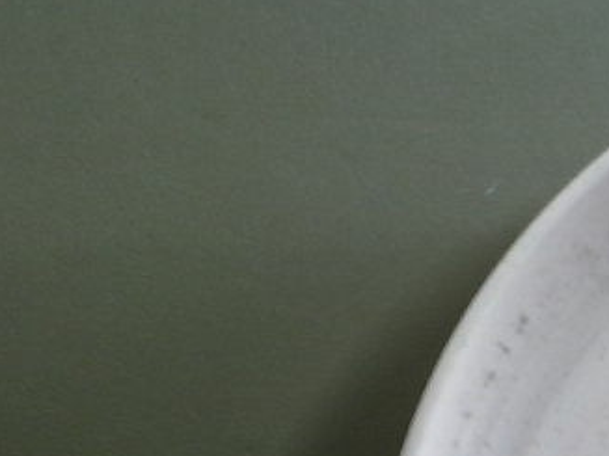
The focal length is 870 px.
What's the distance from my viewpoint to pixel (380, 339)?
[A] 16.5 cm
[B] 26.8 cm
A

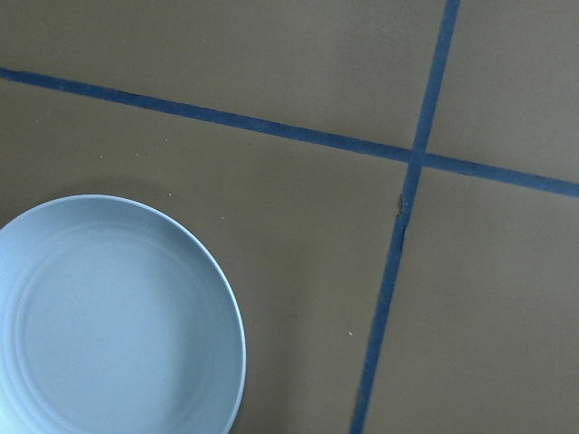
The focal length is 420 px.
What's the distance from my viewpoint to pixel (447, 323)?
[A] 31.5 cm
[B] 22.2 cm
A

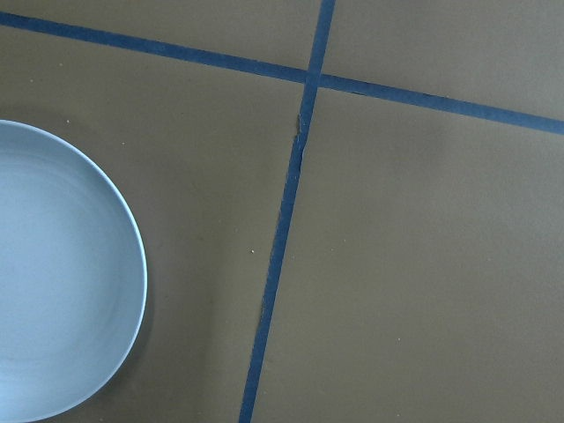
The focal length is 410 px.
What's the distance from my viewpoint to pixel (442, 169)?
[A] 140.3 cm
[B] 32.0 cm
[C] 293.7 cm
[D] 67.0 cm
B

